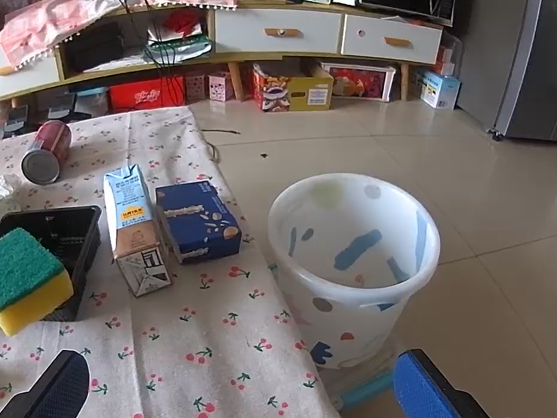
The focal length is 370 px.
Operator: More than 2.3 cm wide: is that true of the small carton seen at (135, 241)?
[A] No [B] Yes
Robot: B
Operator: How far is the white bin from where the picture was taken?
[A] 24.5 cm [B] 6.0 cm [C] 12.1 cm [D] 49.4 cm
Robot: D
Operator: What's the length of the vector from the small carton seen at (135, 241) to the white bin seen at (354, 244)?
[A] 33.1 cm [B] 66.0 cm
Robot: A
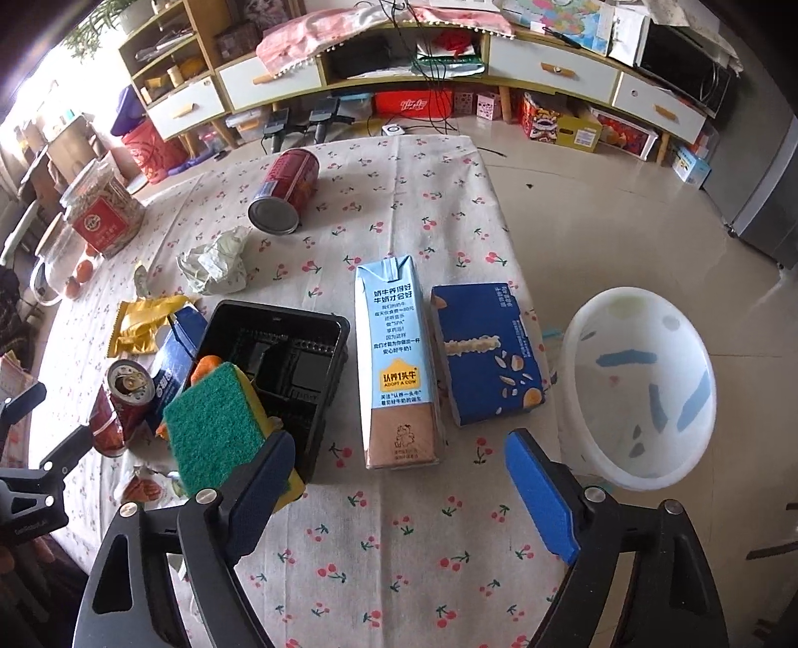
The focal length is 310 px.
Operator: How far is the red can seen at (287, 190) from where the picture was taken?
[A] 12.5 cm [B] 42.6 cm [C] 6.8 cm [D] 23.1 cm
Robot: D
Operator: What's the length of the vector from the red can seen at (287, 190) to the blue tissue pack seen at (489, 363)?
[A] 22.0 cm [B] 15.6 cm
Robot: A
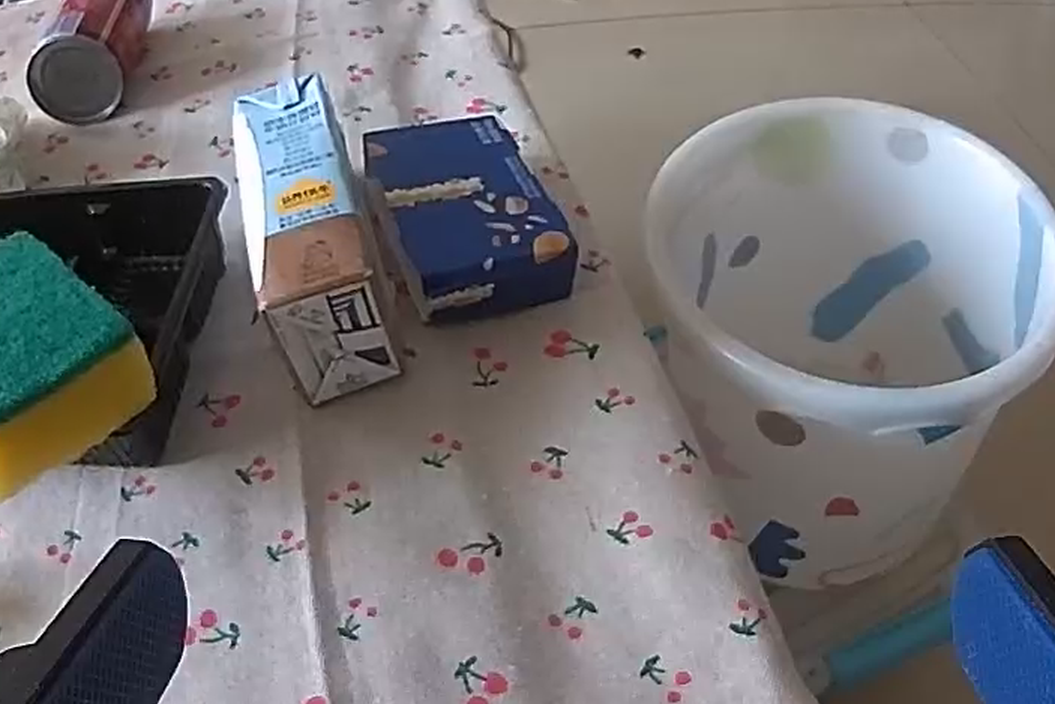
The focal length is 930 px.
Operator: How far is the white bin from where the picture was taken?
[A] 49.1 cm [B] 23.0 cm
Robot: A
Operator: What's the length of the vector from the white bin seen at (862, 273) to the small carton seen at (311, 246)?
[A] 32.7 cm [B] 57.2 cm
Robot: A
